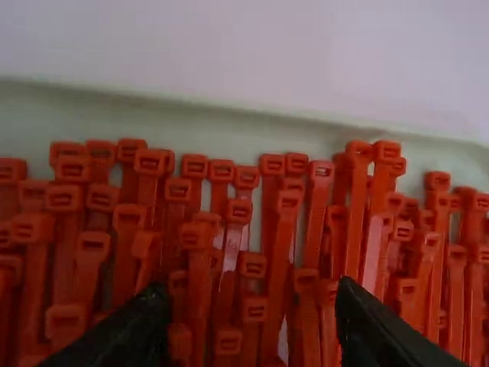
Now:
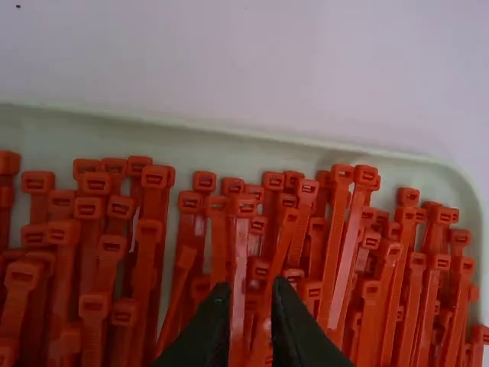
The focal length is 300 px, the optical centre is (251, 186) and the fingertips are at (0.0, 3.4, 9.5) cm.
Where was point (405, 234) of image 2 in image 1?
[440, 223]
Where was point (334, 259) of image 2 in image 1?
[355, 255]
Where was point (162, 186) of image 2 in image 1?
[159, 171]
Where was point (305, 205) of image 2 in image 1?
[320, 191]
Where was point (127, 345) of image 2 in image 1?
out of view
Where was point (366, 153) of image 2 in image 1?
[385, 130]
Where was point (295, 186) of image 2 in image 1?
[306, 170]
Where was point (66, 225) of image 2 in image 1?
[35, 219]
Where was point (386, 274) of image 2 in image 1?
[424, 271]
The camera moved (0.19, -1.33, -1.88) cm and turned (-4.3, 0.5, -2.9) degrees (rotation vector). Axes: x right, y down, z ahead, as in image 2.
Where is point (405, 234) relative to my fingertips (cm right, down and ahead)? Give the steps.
Match in image 1: (440, 223)
Lens distortion: small
Without the rotation = (440, 223) rotated by (4.3, -0.5, 2.9) degrees = (433, 209)
Shift in x = 433 − 405 = 28 px
Pixels from centre = 433 − 251 = 182 px
Depth = (focal length × move right − pixels from centre × move ahead) ÷ shift = (300 × 0.19 − 182 × (-1.88)) ÷ 28 = (57 − (-342.16)) ÷ 28 = 399.16 ÷ 28 = 14.3 cm
Right of the camera = (x − centre x) × depth ÷ focal length = (405 − 251) × 14.3 ÷ 300 = 7.3 cm
Down from the camera = (y − centre y) × depth ÷ focal length = (234 − 186) × 14.3 ÷ 300 = 2.3 cm
From the fingertips = (right, down, depth) − fingertips = (7.3, 2.3, 14.3) − (0.0, 3.4, 9.5) = (7.3, -1.1, 4.8) cm
Would the fingertips close on that exact spot? no
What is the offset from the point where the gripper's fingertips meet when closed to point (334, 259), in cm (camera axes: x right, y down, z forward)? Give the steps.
Match in image 1: (355, 255)
Lens distortion: small
Without the rotation = (355, 255) rotated by (4.3, -0.5, 2.9) degrees = (348, 236)
Shift in y = 236 − 259 = -23 px
Pixels from centre = 236 − 186 = 50 px
Depth = (focal length × move down − pixels from centre × move ahead) ÷ shift = (300 × (-1.33) − 50 × (-1.88)) ÷ (-23) = (-399 − (-94)) ÷ (-23) = -305 ÷ (-23) = 13.3 cm
Right of the camera = (x − centre x) × depth ÷ focal length = (334 − 251) × 13.3 ÷ 300 = 3.7 cm
Down from the camera = (y − centre y) × depth ÷ focal length = (259 − 186) × 13.3 ÷ 300 = 3.2 cm
From the fingertips = (right, down, depth) − fingertips = (3.7, 3.2, 13.3) − (0.0, 3.4, 9.5) = (3.7, -0.2, 3.8) cm
Would the fingertips close on that exact spot? no
